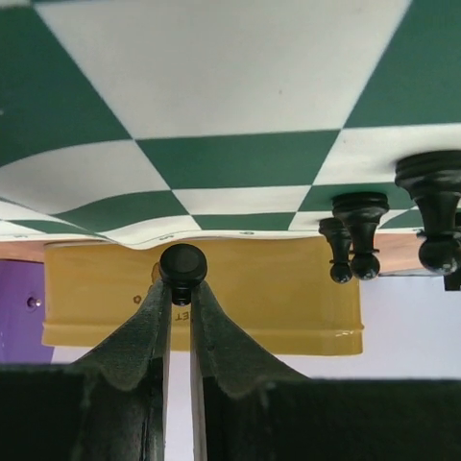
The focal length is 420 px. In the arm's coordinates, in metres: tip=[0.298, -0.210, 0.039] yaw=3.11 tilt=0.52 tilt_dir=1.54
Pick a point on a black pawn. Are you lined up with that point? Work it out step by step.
Black pawn: pixel (182, 262)
Going straight down, the gripper lands at: (183, 218)
Offset right in the picture ≈ -0.001 m
Offset up in the picture ≈ 0.021 m (measured in the arm's xy plane; from this camera angle, the point appears below the landing spot)
Picture right, in the arm's axes = (cos(yaw), sin(yaw)) = (cos(3.11), sin(3.11)) = (-1.000, 0.032)
Picture up, in the arm's axes = (-sin(yaw), cos(yaw)) = (-0.032, -1.000)
Move = offset right * picture right + offset up * picture up = -0.001 * (-1.000, 0.032) + 0.021 * (-0.032, -1.000) = (0.000, -0.021) m
Goal = tip + move = (0.298, -0.210) + (0.000, -0.021) = (0.298, -0.231) m
Length of the move = sqrt(0.000^2 + (-0.021)^2) = 0.021 m
Lined up (within 0.02 m)? 0.021 >= 0.02, so no
